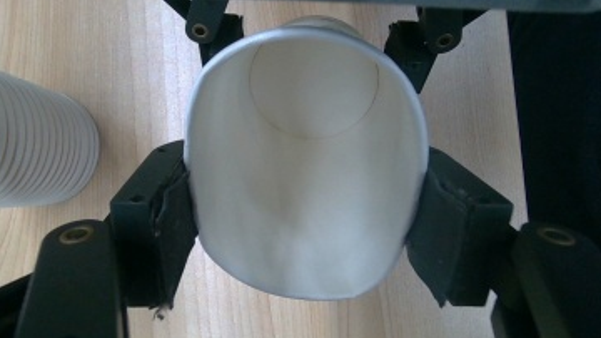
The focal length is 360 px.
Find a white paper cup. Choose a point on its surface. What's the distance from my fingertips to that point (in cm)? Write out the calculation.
Where the fingertips would meet: at (304, 178), depth ≈ 11.2 cm
White paper cup: at (304, 154), depth ≈ 15.3 cm
Ahead = object depth - fingertip depth = 15.3 - 11.2 = 4.1 cm
Right of the fingertips ≈ 0.4 cm
Down from the fingertips ≈ -0.9 cm
Total distance = sqrt(ahead^2 + right^2 + down^2) = sqrt(4.1^2 + 0.4^2 + (-0.9)^2) = 4.2 cm
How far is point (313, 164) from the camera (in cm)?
14.7
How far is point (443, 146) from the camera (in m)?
0.215
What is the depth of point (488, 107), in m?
0.214
